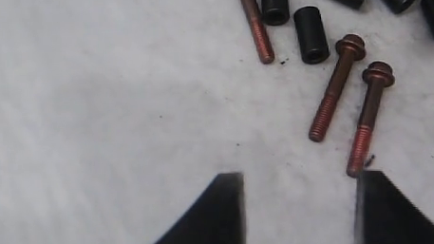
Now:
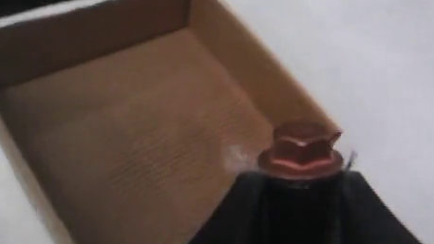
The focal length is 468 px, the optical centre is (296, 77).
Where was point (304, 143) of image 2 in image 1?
out of view
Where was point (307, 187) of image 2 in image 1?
out of view
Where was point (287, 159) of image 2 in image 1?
moved
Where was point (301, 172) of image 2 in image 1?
out of view
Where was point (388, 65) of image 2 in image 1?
out of view
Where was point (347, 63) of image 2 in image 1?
out of view
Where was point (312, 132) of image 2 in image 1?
out of view
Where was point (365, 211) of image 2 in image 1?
on the gripper
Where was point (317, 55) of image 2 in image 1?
out of view
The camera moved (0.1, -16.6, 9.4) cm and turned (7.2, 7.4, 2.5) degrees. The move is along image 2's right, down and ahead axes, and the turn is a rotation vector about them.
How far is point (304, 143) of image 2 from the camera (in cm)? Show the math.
In image 1: out of view, so can't triangulate
Estimated depth ≈ 10.4 cm
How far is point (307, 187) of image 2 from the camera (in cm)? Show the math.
In image 1: out of view, so can't triangulate
Estimated depth ≈ 10.0 cm
